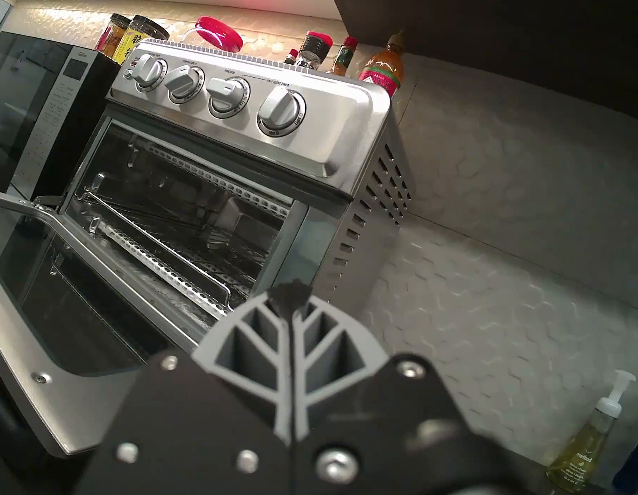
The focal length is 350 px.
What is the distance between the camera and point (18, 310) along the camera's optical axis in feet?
0.639

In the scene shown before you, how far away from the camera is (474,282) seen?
608mm

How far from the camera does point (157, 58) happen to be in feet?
1.282

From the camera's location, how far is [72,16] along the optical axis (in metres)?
1.164

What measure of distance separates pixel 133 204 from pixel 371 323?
45.8 cm

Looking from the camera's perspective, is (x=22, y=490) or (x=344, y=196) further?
(x=344, y=196)

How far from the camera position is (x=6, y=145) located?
48.4cm

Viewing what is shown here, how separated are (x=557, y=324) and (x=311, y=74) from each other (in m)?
0.556

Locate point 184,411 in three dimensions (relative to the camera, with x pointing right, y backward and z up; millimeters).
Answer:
(-26, -66, -32)

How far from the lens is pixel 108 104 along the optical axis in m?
0.432

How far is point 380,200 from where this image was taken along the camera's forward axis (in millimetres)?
388

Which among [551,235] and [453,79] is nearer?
[551,235]

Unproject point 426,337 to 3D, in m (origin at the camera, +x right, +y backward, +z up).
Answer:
(0.191, -0.627, -0.161)

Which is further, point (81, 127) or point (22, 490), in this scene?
point (81, 127)

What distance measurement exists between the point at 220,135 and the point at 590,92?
62.4 centimetres

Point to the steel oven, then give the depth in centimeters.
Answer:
(270, 132), 31.7 centimeters

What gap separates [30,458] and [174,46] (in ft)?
1.471

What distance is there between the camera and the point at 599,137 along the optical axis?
1.794 feet
